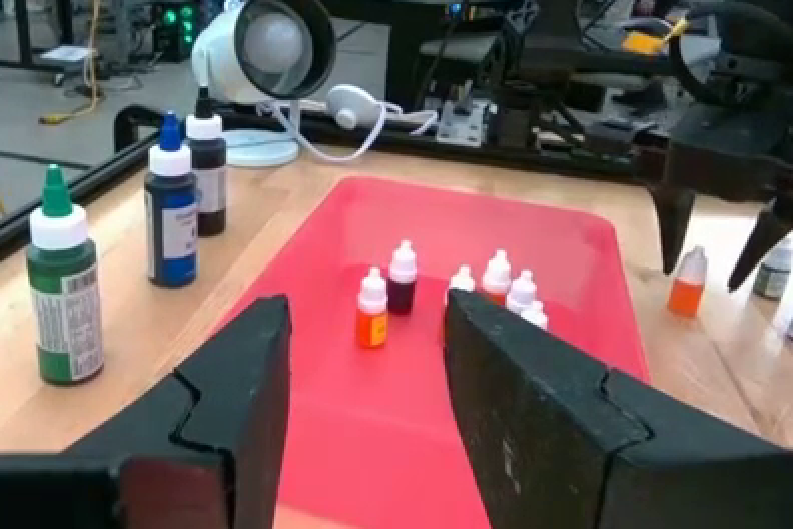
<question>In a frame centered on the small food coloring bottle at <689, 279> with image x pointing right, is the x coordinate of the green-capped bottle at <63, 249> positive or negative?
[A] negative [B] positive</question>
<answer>A</answer>
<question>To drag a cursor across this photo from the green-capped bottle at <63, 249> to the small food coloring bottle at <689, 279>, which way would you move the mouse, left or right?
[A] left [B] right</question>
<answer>B</answer>
